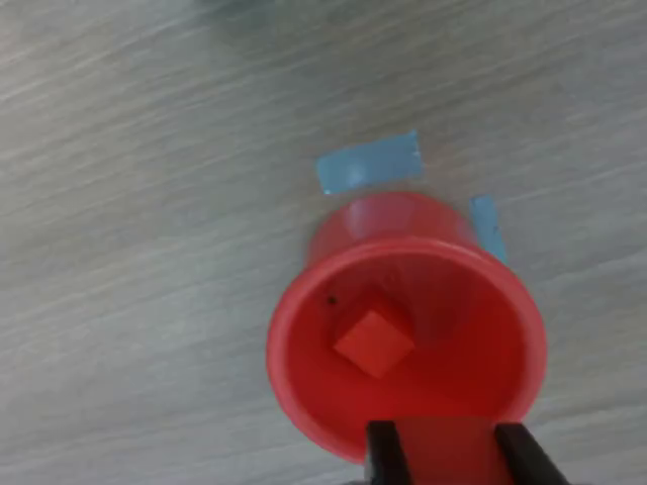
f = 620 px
1. Depth of the spot at pixel (617, 94) from the viewer?
24.3 centimeters
2. What distance is there between the spot at pixel (422, 351) and the spot at pixel (112, 100)?
17.2 centimeters
3. How far does the spot at pixel (469, 168) lie from the point of view of this shot?
25.8 centimeters
4. Report the depth value at the spot at pixel (609, 252).
27.0 centimeters
5. Depth comparison between the spot at pixel (112, 100) and the spot at pixel (195, 333): which is farther?
the spot at pixel (195, 333)
6. Quick check: how far is the spot at pixel (617, 94) from the spot at pixel (609, 252)?
6.8 centimeters
7. So how far is the spot at pixel (195, 333) from the spot at pixel (94, 56)?
13.2 centimeters
8. i need the depth for the spot at pixel (422, 351)
28.2 centimeters
